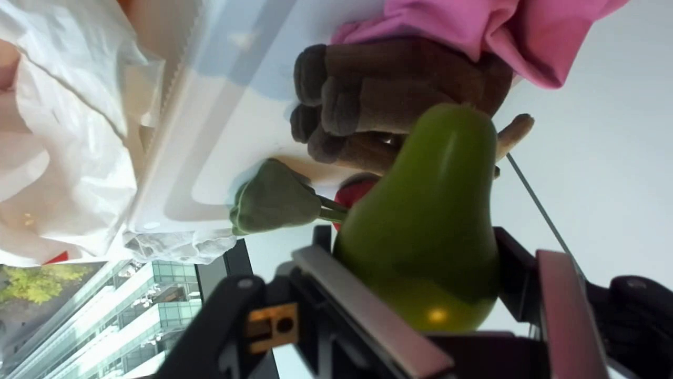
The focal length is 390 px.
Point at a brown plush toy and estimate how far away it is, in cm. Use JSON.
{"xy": [368, 85], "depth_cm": 19.6}
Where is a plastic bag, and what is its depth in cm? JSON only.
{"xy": [71, 191], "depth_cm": 25.8}
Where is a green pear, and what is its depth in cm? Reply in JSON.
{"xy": [414, 245], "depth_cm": 12.7}
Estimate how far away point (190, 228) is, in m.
0.39
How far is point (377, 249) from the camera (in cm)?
13.0
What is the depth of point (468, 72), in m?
0.21
